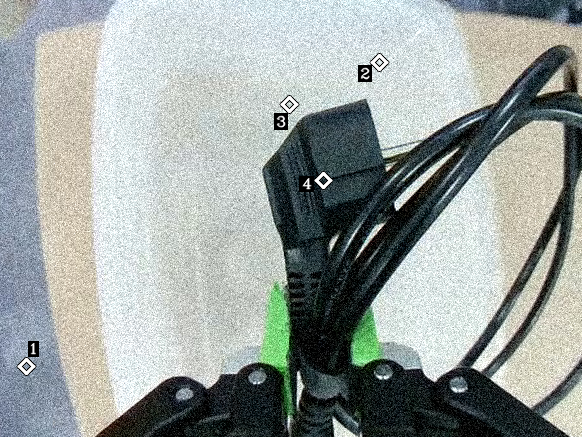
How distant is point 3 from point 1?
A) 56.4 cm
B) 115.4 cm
B
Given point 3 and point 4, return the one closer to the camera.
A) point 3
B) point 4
B
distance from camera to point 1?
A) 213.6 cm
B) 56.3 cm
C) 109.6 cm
C
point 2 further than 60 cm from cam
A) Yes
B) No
B
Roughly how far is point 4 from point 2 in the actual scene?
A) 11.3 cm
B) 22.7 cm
B
